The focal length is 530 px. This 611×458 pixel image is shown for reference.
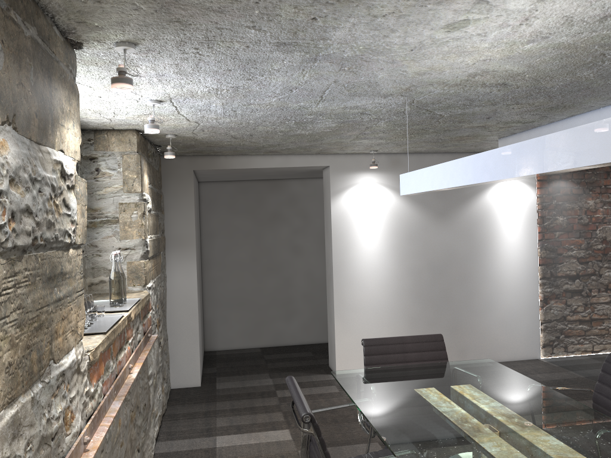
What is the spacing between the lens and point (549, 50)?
2094 mm

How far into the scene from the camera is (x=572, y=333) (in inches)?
196

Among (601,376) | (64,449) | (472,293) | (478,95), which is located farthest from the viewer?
(472,293)

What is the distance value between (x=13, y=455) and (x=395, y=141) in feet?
12.3

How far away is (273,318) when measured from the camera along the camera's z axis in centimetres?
641

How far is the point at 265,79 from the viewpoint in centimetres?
238

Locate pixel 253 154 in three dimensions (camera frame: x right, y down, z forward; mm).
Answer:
(-481, -697, 4928)

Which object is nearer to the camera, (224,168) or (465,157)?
(465,157)

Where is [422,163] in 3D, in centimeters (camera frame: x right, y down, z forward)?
(116, -66, 527)

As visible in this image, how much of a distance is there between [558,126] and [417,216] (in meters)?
1.80

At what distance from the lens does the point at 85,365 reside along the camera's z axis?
185 cm

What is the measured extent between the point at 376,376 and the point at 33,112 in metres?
1.97

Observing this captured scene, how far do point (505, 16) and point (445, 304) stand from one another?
3.95m

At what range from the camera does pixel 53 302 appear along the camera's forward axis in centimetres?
153

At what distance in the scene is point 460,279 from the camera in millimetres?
5345

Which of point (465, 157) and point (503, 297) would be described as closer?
point (465, 157)

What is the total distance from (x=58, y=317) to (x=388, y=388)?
1521 millimetres

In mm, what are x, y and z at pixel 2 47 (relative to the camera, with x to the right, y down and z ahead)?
(-702, -421, 1227)

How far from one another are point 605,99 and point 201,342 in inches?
165

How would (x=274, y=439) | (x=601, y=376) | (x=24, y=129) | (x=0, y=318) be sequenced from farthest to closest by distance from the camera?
(x=274, y=439) → (x=601, y=376) → (x=24, y=129) → (x=0, y=318)

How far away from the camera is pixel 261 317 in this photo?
6377 mm

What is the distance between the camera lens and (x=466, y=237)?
17.6 feet

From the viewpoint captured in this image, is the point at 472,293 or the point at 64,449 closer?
the point at 64,449
